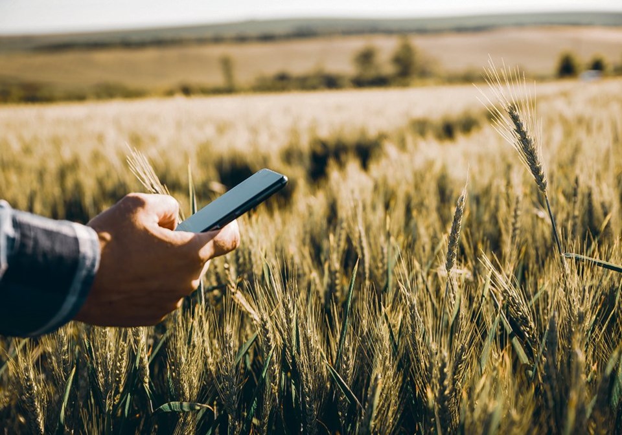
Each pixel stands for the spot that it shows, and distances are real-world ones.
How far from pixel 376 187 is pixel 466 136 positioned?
2.84 metres

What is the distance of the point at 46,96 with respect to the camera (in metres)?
23.4

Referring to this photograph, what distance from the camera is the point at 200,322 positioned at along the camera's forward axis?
1.05m

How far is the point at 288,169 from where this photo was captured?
3.25 metres

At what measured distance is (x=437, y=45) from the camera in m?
53.2

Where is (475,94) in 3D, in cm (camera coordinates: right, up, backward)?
(421, 315, -1113)

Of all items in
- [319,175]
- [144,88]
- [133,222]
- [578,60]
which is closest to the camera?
[133,222]

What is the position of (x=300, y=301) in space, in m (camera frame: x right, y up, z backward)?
(-0.02, -0.18, -0.93)

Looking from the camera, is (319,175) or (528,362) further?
(319,175)

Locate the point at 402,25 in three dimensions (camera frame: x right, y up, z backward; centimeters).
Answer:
(1623, 3401, -7712)

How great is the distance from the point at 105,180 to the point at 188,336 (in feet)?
7.76

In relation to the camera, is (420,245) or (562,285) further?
(420,245)

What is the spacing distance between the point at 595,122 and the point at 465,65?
45180 millimetres

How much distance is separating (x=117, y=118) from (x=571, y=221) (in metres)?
7.02

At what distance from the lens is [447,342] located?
0.75 meters

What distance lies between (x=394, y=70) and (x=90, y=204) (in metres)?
48.3

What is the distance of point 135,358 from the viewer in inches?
38.3

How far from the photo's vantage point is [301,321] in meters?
0.88

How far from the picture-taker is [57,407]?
0.90 m

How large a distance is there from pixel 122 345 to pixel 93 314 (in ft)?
0.70

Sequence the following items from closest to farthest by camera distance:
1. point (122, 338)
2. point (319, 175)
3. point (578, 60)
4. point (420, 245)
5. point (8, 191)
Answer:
point (122, 338) → point (420, 245) → point (8, 191) → point (319, 175) → point (578, 60)

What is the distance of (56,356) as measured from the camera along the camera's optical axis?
946 mm

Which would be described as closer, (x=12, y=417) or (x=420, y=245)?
(x=12, y=417)
